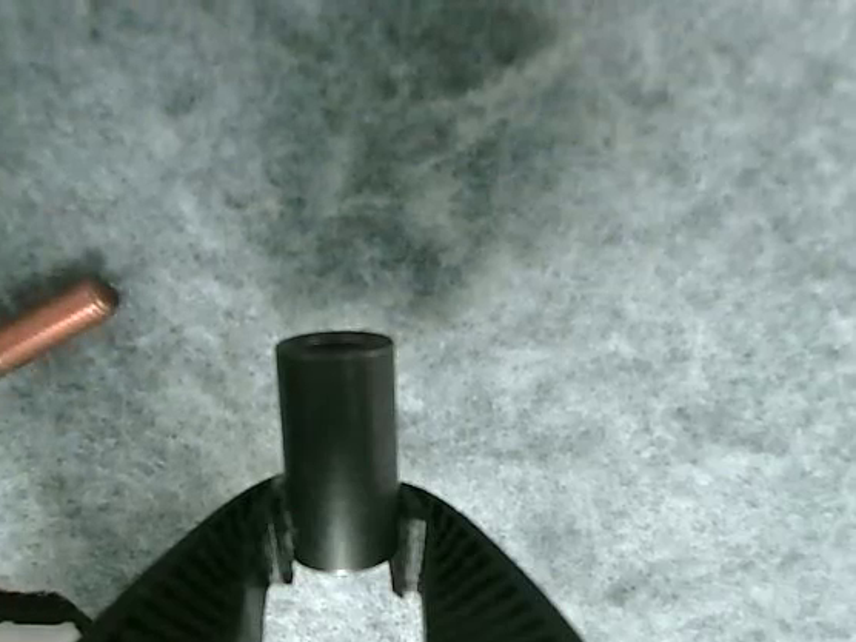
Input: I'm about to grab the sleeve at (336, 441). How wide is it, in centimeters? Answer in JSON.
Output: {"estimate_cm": 1.9}
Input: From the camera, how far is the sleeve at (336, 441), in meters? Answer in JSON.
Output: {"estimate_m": 0.109}
